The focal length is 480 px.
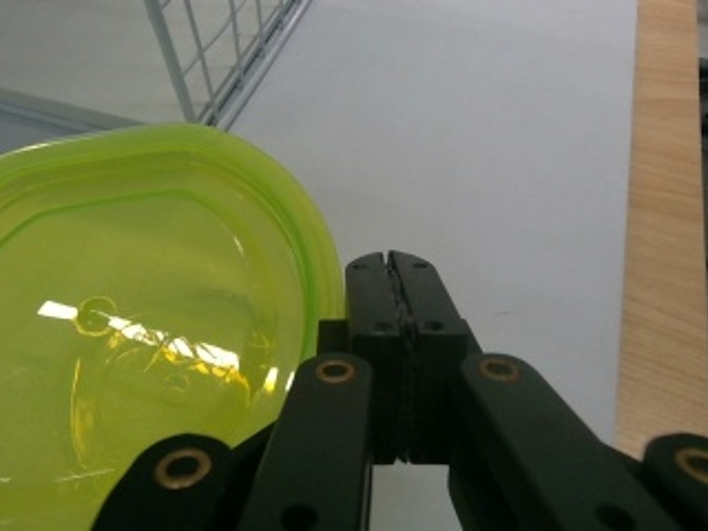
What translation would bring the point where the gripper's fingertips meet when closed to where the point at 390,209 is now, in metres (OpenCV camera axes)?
(0.008, -0.029, 0.080)

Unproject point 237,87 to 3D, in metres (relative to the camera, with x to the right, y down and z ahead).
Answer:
(-0.052, -0.080, 0.215)

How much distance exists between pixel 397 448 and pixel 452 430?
11mm

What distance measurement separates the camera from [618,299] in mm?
176

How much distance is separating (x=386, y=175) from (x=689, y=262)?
0.127 metres

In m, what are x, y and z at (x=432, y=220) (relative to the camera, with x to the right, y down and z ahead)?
(0.031, -0.018, 0.190)

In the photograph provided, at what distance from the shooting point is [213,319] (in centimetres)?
15.6

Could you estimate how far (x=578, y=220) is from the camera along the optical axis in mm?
193

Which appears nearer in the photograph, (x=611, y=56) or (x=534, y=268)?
(x=534, y=268)

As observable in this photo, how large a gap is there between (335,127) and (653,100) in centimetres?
16.2

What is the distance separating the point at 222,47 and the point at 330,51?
2.15 inches

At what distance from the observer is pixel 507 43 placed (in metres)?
0.253

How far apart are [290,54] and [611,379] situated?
0.203 meters

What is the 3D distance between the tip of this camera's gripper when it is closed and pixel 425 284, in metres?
0.019

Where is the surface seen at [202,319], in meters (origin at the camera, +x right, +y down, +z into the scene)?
(-0.050, 0.018, 0.156)

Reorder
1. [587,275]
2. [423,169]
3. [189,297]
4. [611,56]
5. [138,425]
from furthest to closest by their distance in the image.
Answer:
[611,56], [423,169], [587,275], [189,297], [138,425]

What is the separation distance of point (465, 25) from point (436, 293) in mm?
220

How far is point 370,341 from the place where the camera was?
0.080m

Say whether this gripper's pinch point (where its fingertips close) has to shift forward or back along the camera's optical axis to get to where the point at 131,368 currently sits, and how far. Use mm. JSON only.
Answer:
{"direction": "forward", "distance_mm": 34}

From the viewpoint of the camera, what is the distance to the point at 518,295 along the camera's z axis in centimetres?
17.4

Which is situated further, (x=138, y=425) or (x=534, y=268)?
(x=534, y=268)

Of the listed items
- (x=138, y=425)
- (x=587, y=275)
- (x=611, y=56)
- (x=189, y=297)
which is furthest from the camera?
(x=611, y=56)

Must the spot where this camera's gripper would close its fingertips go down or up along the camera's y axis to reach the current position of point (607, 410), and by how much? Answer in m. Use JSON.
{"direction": "down", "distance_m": 0.040}

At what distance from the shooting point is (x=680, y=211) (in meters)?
0.208

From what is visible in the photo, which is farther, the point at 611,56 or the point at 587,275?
the point at 611,56

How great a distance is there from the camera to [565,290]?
0.176 meters

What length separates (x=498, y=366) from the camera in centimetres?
7.2
